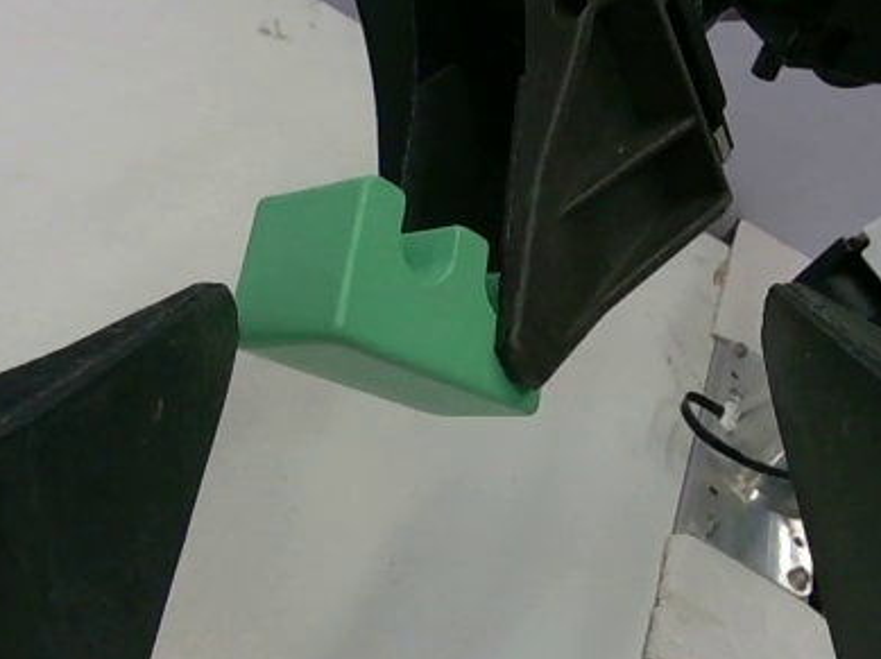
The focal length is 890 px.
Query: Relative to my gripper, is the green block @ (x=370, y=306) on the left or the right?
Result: left
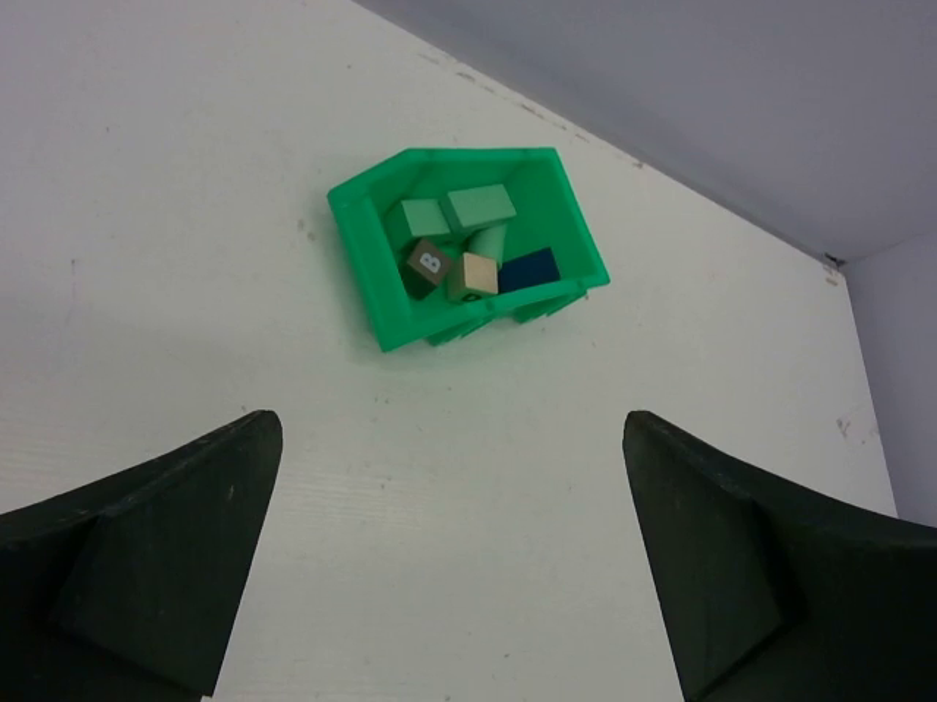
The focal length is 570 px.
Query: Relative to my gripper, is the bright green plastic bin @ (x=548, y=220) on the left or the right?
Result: right
